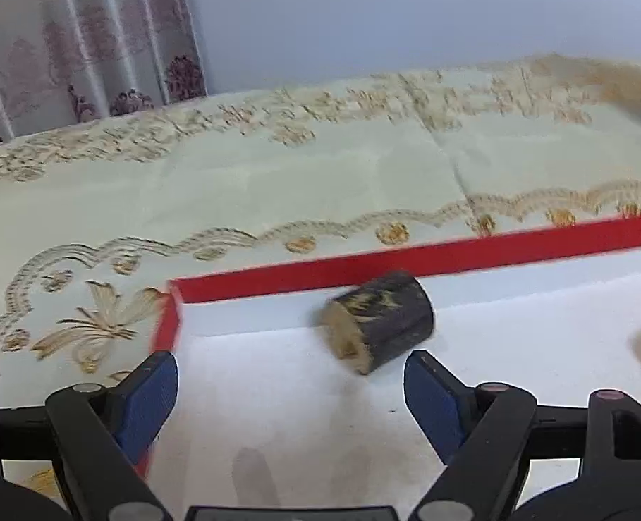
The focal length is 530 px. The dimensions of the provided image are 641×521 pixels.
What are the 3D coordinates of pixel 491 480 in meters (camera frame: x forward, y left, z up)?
(0.069, -0.025, -0.032)

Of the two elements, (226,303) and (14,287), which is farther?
(14,287)

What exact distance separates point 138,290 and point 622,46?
1095 mm

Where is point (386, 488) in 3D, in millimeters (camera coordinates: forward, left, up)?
(178, -25, -83)

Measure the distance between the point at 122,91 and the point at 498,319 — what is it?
106.4 cm

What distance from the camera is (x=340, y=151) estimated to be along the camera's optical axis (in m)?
0.385

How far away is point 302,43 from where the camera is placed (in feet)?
3.596

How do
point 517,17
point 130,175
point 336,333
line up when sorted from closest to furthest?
1. point 336,333
2. point 130,175
3. point 517,17

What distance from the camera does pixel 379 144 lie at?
1.281 feet

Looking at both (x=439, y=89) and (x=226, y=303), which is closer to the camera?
(x=226, y=303)

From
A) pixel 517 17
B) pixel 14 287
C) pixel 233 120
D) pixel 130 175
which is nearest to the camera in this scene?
pixel 14 287

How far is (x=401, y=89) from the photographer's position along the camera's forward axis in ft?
1.559

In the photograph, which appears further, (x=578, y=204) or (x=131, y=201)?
(x=131, y=201)

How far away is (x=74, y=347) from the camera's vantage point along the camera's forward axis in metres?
0.251

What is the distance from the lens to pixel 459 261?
23.5 cm

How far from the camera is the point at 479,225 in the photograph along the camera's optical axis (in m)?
0.297

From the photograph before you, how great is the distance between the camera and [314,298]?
0.786ft

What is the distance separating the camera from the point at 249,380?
22.4cm

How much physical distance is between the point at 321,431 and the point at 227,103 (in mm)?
369

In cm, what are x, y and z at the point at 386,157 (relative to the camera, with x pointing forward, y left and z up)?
(37.4, -4.8, 7.4)

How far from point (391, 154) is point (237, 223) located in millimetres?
128

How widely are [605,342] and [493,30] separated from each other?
94.1 cm

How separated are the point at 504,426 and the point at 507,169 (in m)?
0.294
